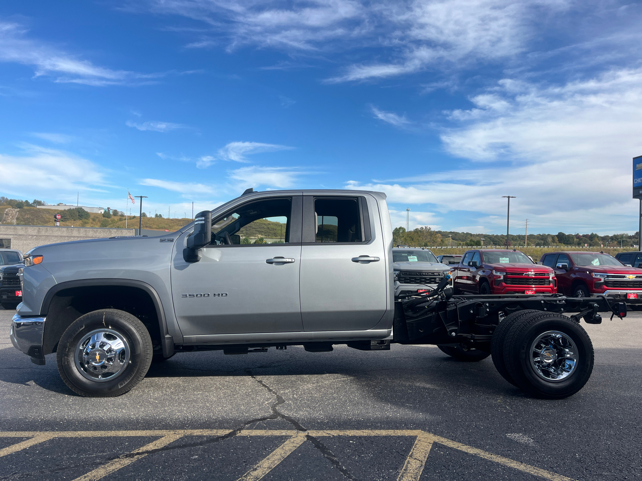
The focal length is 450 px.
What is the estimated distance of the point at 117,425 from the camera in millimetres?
3900

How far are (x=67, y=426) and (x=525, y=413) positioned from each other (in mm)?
4126

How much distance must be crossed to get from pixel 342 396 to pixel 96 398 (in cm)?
255

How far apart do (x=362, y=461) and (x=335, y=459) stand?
19cm

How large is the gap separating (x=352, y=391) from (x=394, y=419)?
3.06 feet

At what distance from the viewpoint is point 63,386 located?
5086mm

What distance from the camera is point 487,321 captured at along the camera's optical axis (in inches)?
215

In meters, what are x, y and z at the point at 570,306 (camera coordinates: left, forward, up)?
(-2.99, 5.41, -0.80)

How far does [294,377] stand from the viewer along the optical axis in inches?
218

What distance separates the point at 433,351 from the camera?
7.19 meters

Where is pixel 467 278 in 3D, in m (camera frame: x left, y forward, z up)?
(-5.18, 15.95, -1.34)

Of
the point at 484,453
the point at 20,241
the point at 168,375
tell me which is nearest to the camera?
the point at 484,453

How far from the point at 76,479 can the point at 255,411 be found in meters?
1.66

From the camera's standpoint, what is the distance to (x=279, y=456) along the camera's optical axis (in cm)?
328

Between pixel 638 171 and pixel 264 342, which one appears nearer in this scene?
pixel 264 342

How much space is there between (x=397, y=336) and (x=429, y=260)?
911cm

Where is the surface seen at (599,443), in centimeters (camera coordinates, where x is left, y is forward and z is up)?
(-217, 352, -159)

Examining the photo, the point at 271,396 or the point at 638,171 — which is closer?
the point at 271,396

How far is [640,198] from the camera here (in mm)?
32812

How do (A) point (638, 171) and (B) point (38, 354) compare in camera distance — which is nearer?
(B) point (38, 354)

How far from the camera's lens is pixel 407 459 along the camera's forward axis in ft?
10.6

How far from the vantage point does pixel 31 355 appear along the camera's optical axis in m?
4.65

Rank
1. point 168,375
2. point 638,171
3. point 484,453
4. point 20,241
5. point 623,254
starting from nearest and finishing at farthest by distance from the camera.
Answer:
1. point 484,453
2. point 168,375
3. point 623,254
4. point 638,171
5. point 20,241
